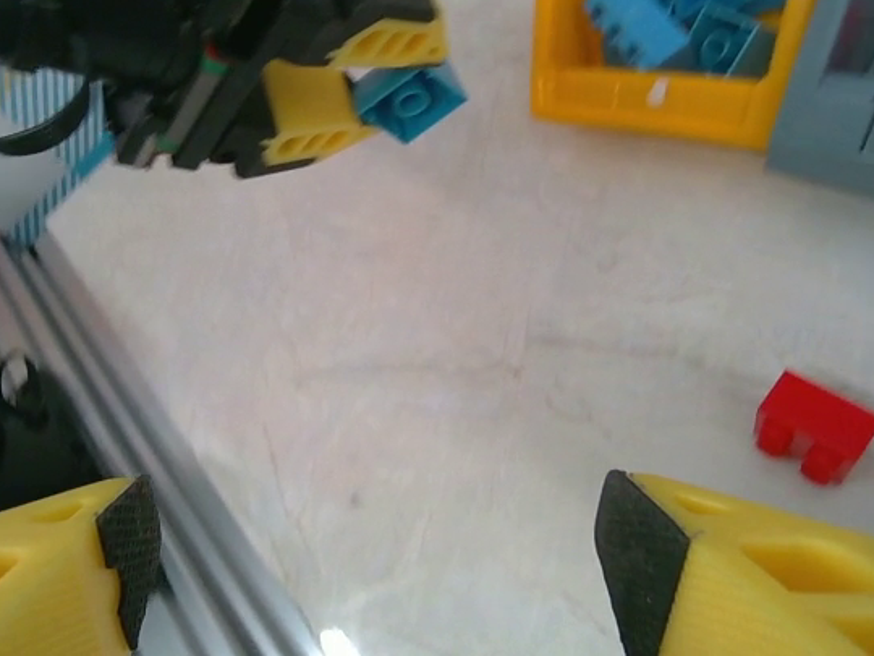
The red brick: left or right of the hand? right
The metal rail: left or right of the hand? left
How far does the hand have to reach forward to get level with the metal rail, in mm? about 212 mm
